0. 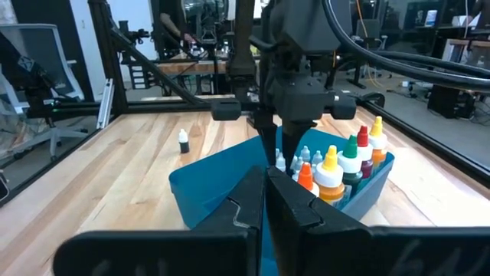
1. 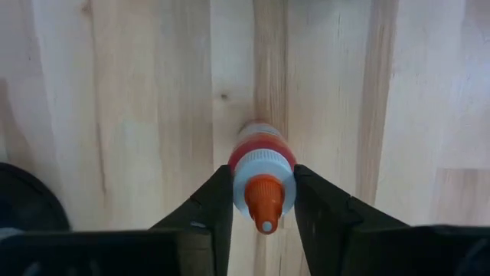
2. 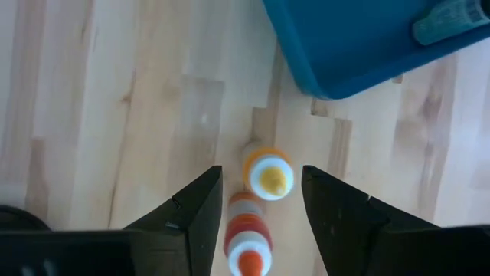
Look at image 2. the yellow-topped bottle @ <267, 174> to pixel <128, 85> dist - 16.9 centimetres.
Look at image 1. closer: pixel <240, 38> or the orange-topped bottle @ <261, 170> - The orange-topped bottle @ <261, 170>.
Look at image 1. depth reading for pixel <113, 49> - 18.7 centimetres.
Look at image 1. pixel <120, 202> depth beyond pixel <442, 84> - 3.4 centimetres.
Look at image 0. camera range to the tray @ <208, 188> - 34.6 centimetres.
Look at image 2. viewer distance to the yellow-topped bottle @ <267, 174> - 14.7 centimetres.
